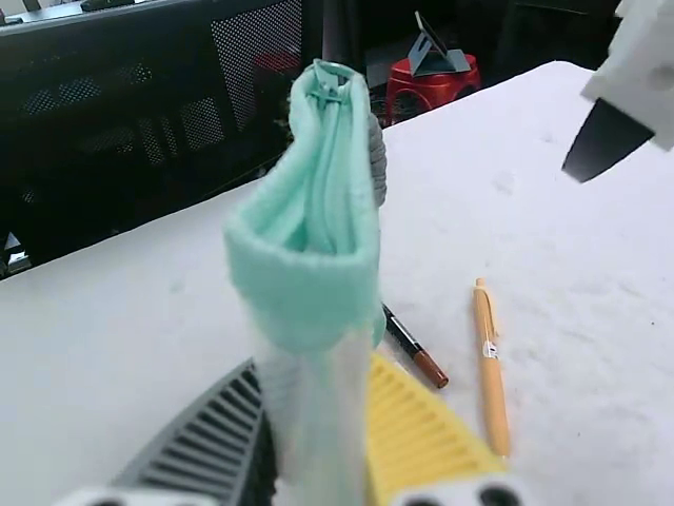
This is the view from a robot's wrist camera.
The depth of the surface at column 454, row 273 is 37.6 centimetres.
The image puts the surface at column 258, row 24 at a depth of 60.0 centimetres.
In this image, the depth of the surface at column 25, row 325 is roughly 38.8 centimetres.
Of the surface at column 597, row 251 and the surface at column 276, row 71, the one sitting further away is the surface at column 276, row 71.
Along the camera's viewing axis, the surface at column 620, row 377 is 29.1 centimetres out.
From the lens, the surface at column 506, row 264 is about 38.0 centimetres away.
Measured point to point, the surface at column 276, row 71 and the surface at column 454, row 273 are 42.7 centimetres apart.
